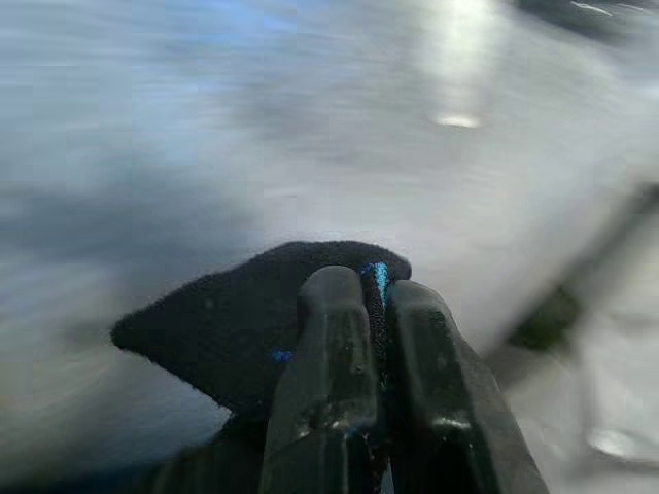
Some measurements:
[INFO] point (533, 61) depth (from camera): 0.214 metres
[INFO] closest between point (101, 204) and point (394, 355): Point (394, 355)
[INFO] point-to-point distance point (288, 387)–point (182, 93): 0.102 metres
[INFO] point (288, 387) observed depth: 0.065 metres
[INFO] point (393, 328) z distance from camera: 0.076 metres
[INFO] estimated depth of point (481, 381): 0.065 metres
[INFO] sensor-to-point (182, 93) distance: 0.129 metres
[INFO] point (393, 328) to point (533, 61) dist: 0.200 metres
